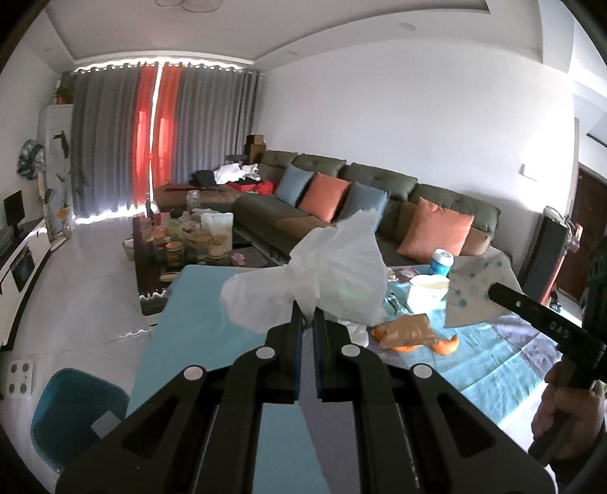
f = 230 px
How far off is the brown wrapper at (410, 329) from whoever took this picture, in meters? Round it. about 0.28 meters
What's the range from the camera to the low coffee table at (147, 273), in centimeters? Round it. about 92 centimeters
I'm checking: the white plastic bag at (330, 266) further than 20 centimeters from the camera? no
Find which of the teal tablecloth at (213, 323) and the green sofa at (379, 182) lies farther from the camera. the green sofa
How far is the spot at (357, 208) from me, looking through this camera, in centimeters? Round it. about 175 centimeters
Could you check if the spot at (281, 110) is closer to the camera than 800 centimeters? yes
